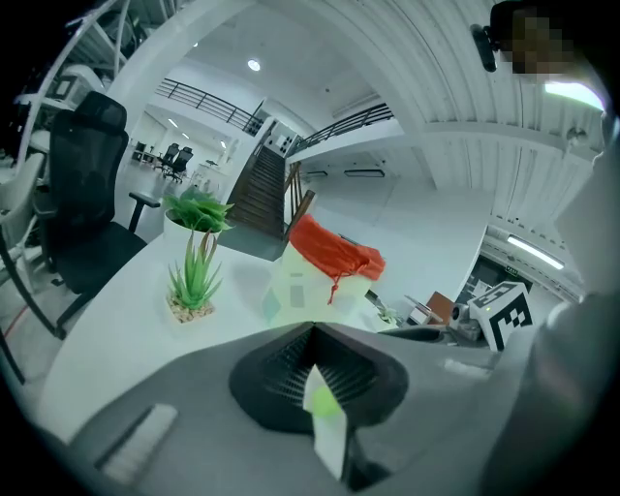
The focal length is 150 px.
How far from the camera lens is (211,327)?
6.54 inches

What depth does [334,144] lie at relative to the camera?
2.68 meters

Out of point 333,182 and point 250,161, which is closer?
point 250,161

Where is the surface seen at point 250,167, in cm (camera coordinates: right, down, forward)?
(-109.0, -147.4, 228.3)

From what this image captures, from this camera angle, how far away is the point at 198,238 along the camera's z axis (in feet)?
0.65

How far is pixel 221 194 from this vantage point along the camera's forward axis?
2272mm

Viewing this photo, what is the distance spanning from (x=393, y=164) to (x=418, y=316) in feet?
8.89

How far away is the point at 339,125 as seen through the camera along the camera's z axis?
10.005ft

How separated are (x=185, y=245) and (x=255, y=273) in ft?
0.66

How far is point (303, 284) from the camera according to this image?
0.20 m

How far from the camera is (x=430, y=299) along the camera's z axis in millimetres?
1711

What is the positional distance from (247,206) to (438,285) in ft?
12.23

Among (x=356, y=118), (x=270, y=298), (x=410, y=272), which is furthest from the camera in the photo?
(x=356, y=118)

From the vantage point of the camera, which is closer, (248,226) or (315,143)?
(248,226)

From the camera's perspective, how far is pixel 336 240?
0.19 m

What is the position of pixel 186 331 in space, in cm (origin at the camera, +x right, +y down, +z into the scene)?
(-15.9, 10.4, 13.7)

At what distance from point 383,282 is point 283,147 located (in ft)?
18.70
